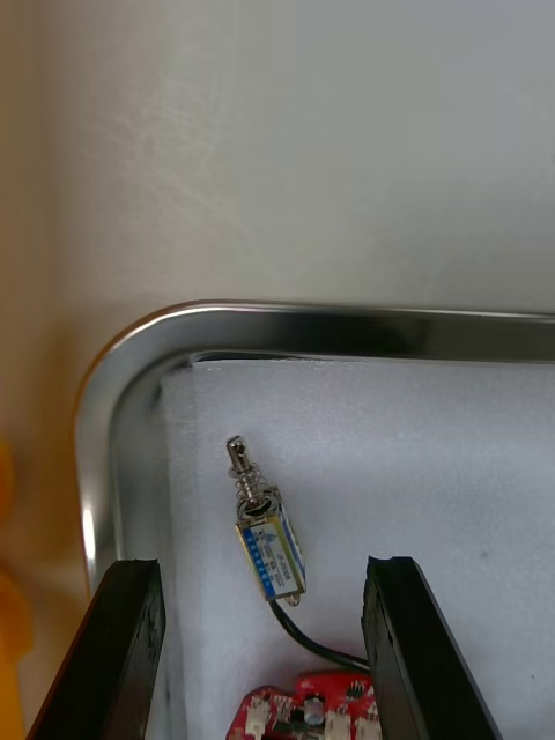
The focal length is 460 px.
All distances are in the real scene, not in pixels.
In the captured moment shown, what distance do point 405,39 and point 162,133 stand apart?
0.219 feet

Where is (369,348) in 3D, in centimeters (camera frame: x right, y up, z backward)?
(2.4, 0.2, -10.4)

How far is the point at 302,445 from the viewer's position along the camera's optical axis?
143 mm

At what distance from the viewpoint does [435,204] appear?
0.406 feet

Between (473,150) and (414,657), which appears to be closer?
(414,657)

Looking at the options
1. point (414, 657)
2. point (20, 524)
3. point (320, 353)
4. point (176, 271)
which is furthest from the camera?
point (20, 524)

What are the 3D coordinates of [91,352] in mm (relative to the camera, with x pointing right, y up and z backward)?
(-53, 2, -138)

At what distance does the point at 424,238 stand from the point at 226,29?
0.075 metres

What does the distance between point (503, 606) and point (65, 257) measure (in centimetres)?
18.5

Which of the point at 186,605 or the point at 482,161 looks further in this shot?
the point at 186,605

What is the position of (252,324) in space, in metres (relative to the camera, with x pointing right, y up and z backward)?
(-0.003, 0.008, -0.103)

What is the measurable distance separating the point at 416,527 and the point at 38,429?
0.128 m

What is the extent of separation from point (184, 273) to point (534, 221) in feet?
0.324

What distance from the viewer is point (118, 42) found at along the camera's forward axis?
0.116 m

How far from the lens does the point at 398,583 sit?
0.092m

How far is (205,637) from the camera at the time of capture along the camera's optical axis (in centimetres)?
16.4

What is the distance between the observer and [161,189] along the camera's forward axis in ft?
0.410

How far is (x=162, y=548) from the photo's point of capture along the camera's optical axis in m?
0.153

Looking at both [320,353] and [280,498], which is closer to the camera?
[320,353]

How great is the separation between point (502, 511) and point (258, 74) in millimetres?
150

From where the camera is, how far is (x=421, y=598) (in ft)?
0.288

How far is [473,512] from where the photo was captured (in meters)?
0.148

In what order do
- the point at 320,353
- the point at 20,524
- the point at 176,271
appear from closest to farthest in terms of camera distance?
the point at 320,353
the point at 176,271
the point at 20,524
